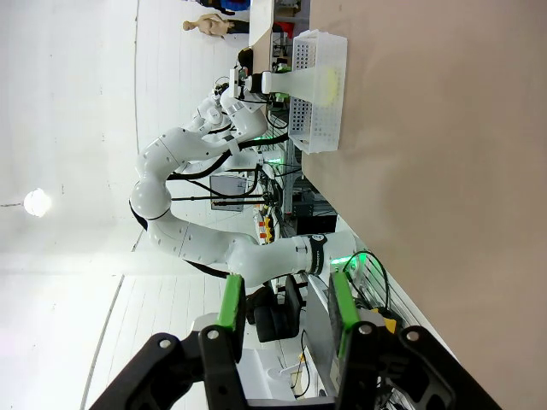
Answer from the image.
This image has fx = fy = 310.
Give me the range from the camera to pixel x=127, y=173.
4.49 meters
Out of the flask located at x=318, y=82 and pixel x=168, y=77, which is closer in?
the flask located at x=318, y=82
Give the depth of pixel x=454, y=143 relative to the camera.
0.34 meters
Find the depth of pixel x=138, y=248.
4.02 meters
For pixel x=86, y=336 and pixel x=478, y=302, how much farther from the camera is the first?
2.23 meters
